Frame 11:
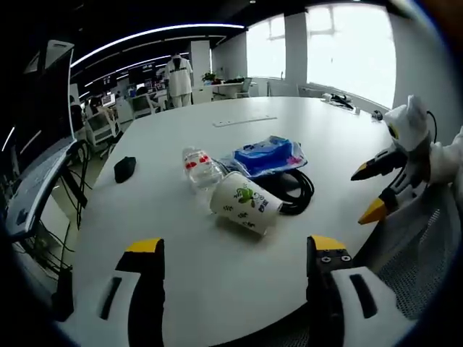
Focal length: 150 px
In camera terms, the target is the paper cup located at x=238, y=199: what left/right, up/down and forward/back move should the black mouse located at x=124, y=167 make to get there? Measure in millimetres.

289 to the right, then 44 down, then 128 back

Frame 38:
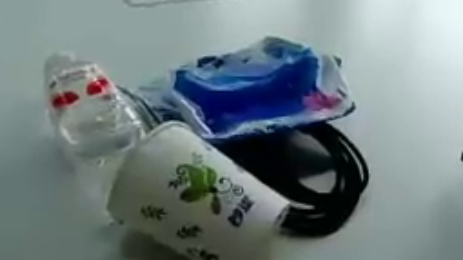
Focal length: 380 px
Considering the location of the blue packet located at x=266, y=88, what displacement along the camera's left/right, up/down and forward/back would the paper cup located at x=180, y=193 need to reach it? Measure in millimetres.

65 to the right, then 59 up, then 106 forward

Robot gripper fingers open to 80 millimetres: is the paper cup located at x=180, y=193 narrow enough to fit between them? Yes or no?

Yes.

